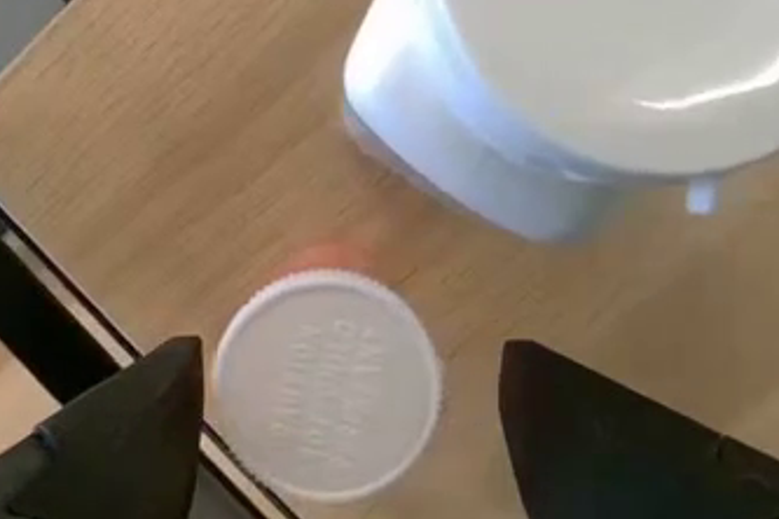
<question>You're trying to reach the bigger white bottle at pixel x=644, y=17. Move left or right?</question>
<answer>Right.</answer>
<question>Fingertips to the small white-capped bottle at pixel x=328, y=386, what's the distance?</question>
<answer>14 mm.</answer>
